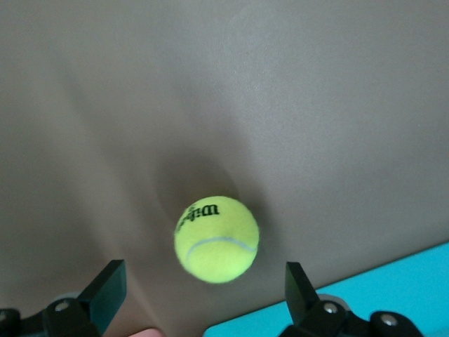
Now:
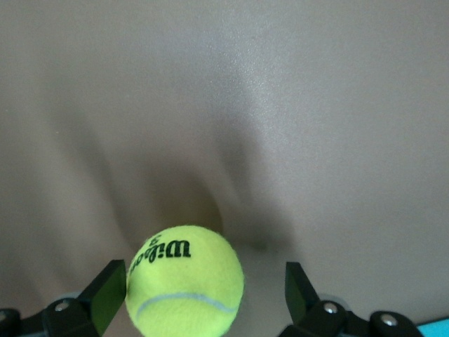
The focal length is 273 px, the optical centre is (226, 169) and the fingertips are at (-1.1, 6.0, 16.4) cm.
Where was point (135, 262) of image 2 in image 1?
[180, 223]
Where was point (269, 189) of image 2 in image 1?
[271, 165]
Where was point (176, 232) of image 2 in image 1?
[206, 200]
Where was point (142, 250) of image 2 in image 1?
[183, 215]
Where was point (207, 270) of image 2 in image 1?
[231, 221]
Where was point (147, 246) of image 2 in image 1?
[187, 212]
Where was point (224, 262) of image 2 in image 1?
[243, 216]
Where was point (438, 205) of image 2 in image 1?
[403, 163]
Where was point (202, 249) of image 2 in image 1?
[226, 209]
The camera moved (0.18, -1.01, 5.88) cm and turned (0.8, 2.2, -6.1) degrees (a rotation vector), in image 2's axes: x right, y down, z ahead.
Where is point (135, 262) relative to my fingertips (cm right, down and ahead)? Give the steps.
Match in image 1: (180, 223)
Lens distortion: small
With the camera's turn undone = (180, 223) rotated by (-0.8, -2.2, 6.1) degrees = (163, 222)
Disparity in y = 222 − 262 = -40 px
Pixels from centre = 222 − 169 = 53 px
Depth = (focal length × move down − pixels from centre × move ahead) / disparity = (273 × (-1.01) − 53 × 5.88) / (-40) = (-275.73 − 311.64) / (-40) = -587.37 / (-40) = 14.7 cm
Right of the camera = (x − centre x) × depth / focal length = (135 − 226) × 14.7 / 273 = -4.9 cm
Down from the camera = (y − centre y) × depth / focal length = (262 − 169) × 14.7 / 273 = 5.0 cm
Offset = (right, down, depth) − fingertips = (-4.9, 5.0, 14.7) − (-1.1, 6.0, 16.4) = (-3.8, -1.0, -1.7) cm
Would closing now pinch that exact spot? maybe
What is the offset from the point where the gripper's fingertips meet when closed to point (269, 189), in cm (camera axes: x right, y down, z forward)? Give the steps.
Match in image 1: (271, 165)
Lens distortion: small
With the camera's turn undone = (271, 165) rotated by (-0.8, -2.2, 6.1) degrees = (260, 173)
Disparity in y = 173 − 189 = -16 px
Pixels from centre = 173 − 169 = 4 px
Depth = (focal length × move down − pixels from centre × move ahead) / disparity = (273 × (-1.01) − 4 × 5.88) / (-16) = (-275.73 − 23.52) / (-16) = -299.25 / (-16) = 18.7 cm
Right of the camera = (x − centre x) × depth / focal length = (269 − 226) × 18.7 / 273 = 2.9 cm
Down from the camera = (y − centre y) × depth / focal length = (189 − 169) × 18.7 / 273 = 1.4 cm
Offset = (right, down, depth) − fingertips = (2.9, 1.4, 18.7) − (-1.1, 6.0, 16.4) = (4.0, -4.6, 2.3) cm
Would closing now pinch that exact spot? no
